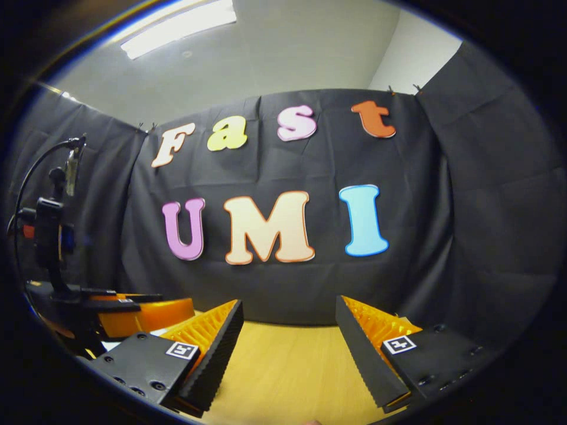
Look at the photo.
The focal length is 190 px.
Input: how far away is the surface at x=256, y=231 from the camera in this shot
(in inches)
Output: 28.8 inches from the camera.
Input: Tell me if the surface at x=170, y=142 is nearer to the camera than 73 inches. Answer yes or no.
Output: Yes.
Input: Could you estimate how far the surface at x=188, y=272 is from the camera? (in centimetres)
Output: Roughly 74.1 centimetres.
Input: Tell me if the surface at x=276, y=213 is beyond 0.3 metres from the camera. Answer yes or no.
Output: Yes.
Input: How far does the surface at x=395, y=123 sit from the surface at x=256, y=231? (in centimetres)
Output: roughly 92.8 centimetres
